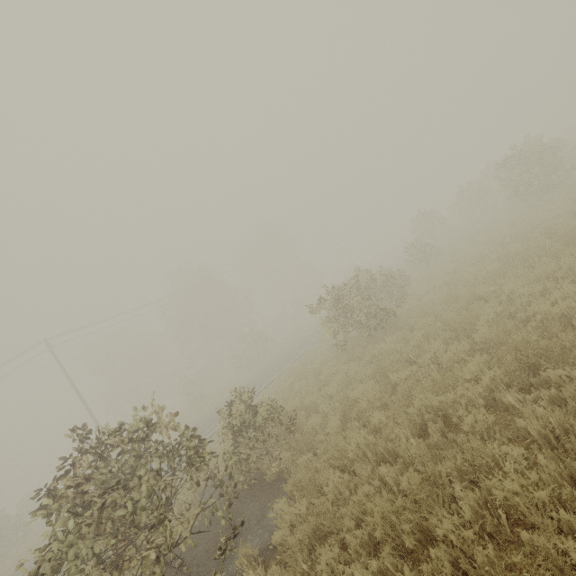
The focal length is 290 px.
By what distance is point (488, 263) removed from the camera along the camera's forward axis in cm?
1126

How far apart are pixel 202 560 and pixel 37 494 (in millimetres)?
3719

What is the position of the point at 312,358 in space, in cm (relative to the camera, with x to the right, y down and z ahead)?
(142, 406, 1653)

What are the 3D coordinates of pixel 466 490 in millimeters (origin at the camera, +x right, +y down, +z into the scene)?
(2371, 2694, 3822)

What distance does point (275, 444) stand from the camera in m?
8.38

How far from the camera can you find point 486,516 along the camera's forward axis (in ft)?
11.2

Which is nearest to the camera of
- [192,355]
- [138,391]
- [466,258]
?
[466,258]

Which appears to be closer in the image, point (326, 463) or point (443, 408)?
point (443, 408)

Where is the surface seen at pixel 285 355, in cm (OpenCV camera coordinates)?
(-17, 518, 2225)

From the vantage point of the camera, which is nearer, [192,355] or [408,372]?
[408,372]

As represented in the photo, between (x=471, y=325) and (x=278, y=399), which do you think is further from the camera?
(x=278, y=399)

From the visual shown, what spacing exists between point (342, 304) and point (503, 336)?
6923 millimetres

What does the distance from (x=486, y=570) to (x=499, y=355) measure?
13.0 ft

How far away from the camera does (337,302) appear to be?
1255 centimetres

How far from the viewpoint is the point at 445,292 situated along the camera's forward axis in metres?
11.3

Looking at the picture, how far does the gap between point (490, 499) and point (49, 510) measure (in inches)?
294

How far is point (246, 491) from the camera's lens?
7.98m

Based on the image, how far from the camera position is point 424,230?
2812 cm

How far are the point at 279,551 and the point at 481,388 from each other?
4.71 metres

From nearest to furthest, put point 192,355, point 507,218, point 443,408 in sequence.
1. point 443,408
2. point 507,218
3. point 192,355
